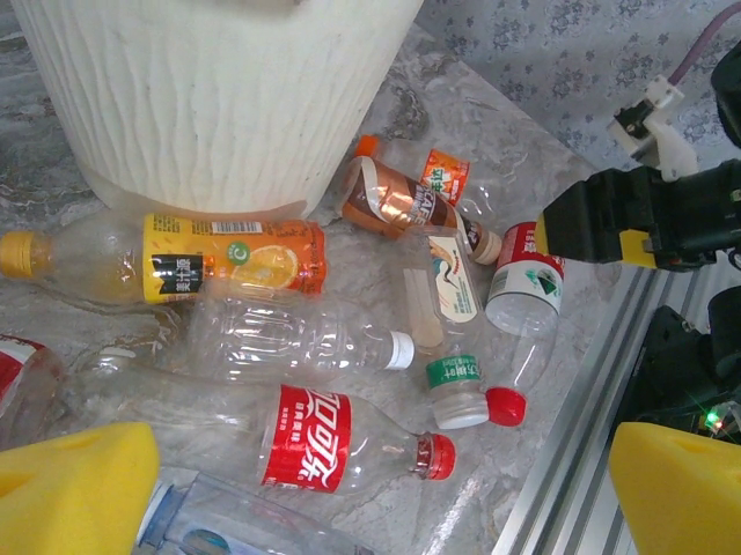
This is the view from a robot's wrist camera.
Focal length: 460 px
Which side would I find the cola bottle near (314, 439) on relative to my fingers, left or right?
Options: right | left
left

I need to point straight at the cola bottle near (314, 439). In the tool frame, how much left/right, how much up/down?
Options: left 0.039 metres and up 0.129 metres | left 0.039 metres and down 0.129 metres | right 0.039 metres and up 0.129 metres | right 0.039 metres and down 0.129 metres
left 0.039 metres and down 0.129 metres

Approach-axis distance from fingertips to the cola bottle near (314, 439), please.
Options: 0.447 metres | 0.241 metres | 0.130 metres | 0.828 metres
0.130 metres

